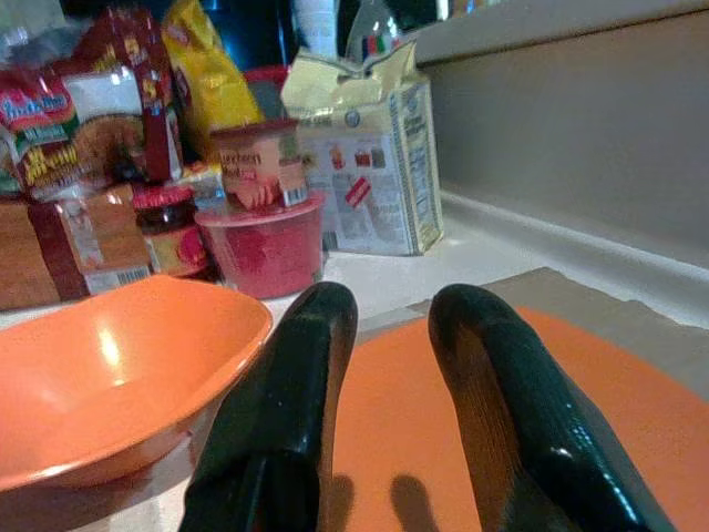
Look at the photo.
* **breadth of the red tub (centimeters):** 10.1
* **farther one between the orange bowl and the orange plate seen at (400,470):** orange bowl
